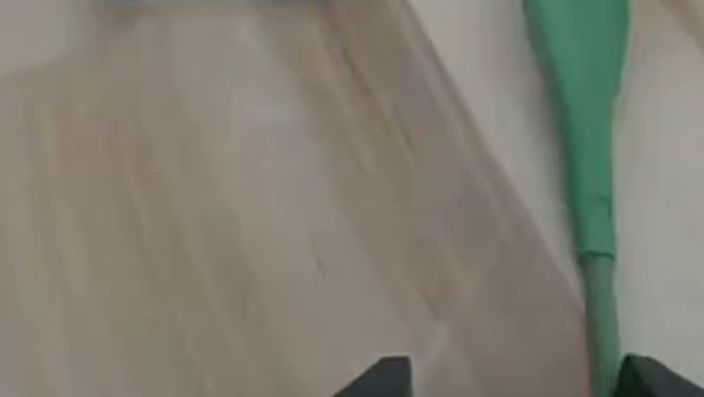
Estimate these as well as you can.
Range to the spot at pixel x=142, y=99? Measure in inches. I'd estimate 5.1 inches.
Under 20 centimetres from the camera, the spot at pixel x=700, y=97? yes
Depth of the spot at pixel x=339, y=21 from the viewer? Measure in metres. 0.127 metres or so.
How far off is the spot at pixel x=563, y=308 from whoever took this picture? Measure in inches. Maybe 4.0 inches.
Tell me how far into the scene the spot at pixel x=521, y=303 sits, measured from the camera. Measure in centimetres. 10.4 centimetres, roughly.
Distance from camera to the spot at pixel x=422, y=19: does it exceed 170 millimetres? no
